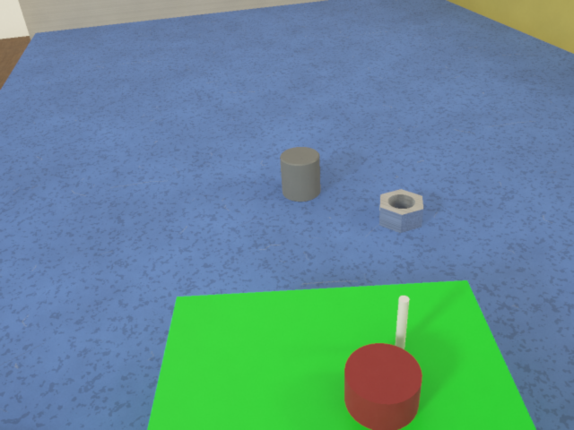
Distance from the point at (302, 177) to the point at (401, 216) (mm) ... 88
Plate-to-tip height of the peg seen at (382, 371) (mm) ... 17
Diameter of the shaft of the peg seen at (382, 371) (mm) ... 30
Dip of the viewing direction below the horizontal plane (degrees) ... 34
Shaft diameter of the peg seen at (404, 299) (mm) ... 4
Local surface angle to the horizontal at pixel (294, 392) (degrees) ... 0
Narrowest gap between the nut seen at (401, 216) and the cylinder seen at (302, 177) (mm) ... 56
